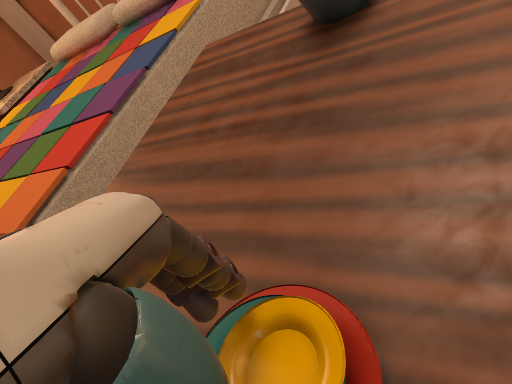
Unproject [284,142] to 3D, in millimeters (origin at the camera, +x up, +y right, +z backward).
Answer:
(58, 33, -449)

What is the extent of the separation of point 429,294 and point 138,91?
1.334 m

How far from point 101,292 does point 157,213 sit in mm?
59

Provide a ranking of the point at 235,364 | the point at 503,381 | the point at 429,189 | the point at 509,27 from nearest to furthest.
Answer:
the point at 503,381
the point at 235,364
the point at 429,189
the point at 509,27

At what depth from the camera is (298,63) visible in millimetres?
557

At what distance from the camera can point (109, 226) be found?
113 millimetres

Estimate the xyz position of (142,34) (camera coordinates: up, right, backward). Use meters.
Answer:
(0.772, -0.556, -1.871)

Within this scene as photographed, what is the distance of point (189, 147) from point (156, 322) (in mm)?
492

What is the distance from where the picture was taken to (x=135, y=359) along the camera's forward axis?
3.41 inches

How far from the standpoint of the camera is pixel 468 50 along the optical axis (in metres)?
0.382

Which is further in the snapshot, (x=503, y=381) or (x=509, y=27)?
(x=509, y=27)

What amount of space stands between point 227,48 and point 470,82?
1.681 feet

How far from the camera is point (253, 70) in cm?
62.5

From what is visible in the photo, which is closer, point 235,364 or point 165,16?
point 235,364

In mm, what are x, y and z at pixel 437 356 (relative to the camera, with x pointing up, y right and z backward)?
(-97, 107, -226)

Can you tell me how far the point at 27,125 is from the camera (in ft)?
6.379

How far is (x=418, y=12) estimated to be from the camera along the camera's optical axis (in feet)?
1.557

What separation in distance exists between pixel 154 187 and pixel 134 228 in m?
0.437

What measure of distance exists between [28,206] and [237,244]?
100.1 centimetres

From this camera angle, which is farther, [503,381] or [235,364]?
[235,364]

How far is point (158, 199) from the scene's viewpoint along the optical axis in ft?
1.705

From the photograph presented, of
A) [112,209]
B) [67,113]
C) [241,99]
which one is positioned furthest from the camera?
[67,113]

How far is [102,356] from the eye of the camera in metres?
0.084
